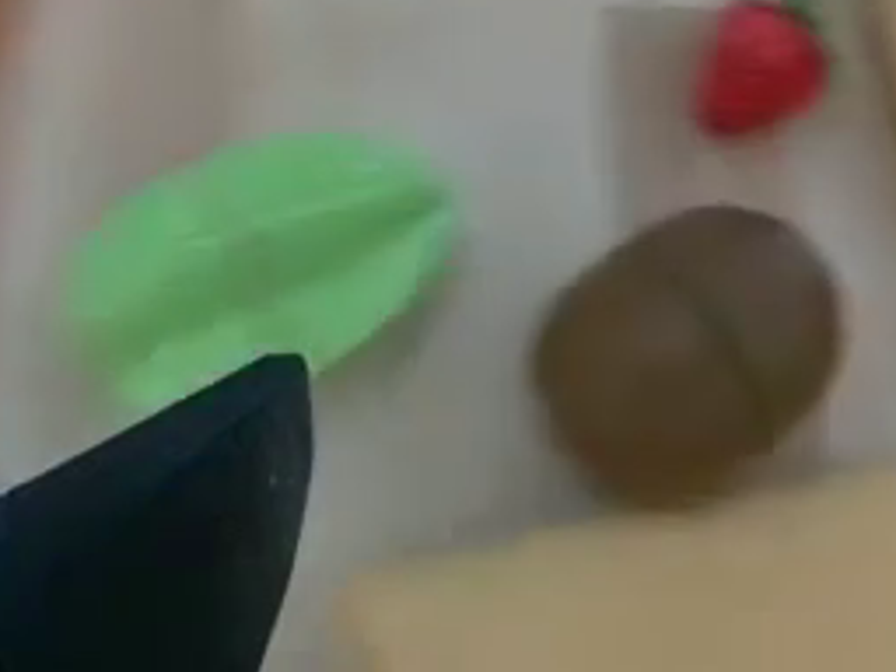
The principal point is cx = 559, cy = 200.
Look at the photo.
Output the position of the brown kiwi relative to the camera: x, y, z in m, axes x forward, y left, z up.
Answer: (0.215, -0.023, -0.028)
